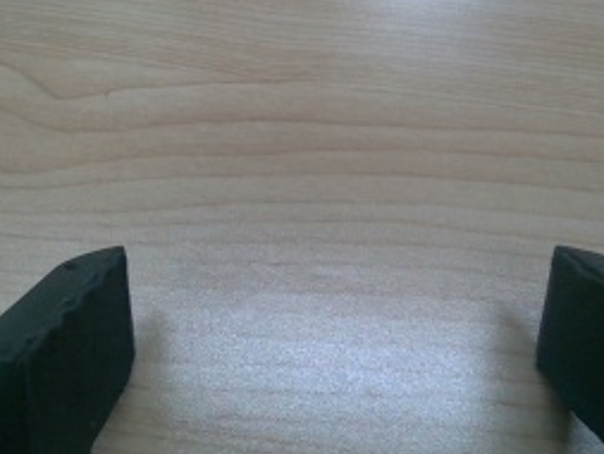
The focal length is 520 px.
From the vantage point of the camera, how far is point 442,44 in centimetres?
14.8

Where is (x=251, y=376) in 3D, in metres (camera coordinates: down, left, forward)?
(0.029, 0.010, 0.100)

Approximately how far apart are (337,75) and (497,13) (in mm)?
54

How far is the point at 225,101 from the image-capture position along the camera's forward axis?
136 mm

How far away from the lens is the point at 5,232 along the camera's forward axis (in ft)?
0.377

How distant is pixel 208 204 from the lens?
12.0 centimetres

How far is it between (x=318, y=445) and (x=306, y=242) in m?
0.043

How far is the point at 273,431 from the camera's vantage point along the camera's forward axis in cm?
9.5

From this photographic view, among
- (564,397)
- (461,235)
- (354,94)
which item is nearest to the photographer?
(564,397)

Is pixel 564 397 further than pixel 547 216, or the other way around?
pixel 547 216

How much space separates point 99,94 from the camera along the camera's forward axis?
13.7cm

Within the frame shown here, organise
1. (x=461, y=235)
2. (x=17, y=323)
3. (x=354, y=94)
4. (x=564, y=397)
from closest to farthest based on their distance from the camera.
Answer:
(x=17, y=323)
(x=564, y=397)
(x=461, y=235)
(x=354, y=94)

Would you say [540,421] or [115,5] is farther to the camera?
[115,5]

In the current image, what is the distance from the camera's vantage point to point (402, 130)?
0.433 ft

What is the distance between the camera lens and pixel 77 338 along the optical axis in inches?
2.81

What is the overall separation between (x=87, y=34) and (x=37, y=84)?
0.022 meters

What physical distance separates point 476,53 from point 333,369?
0.321 ft

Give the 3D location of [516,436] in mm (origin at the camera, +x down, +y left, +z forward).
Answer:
(39, -40, 95)

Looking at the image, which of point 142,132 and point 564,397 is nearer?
point 564,397

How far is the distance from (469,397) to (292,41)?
104 millimetres

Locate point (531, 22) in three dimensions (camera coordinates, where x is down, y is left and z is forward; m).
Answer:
(-0.059, -0.066, 0.153)

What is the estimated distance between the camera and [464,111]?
5.33 inches
